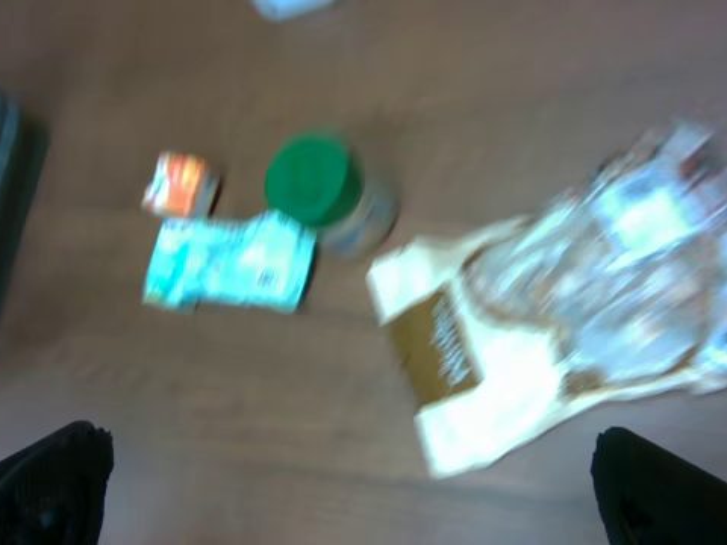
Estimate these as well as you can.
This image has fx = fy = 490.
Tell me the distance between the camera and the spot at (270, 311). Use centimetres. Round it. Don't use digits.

forty-two centimetres

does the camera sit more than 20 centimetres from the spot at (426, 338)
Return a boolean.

true

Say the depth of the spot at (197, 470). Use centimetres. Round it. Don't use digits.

forty-one centimetres

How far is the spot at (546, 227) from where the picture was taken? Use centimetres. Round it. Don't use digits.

thirty-one centimetres

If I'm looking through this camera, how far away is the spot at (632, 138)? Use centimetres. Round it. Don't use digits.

thirty-two centimetres

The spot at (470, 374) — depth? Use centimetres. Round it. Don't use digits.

thirty-one centimetres

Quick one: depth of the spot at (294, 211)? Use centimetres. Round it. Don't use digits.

thirty-two centimetres

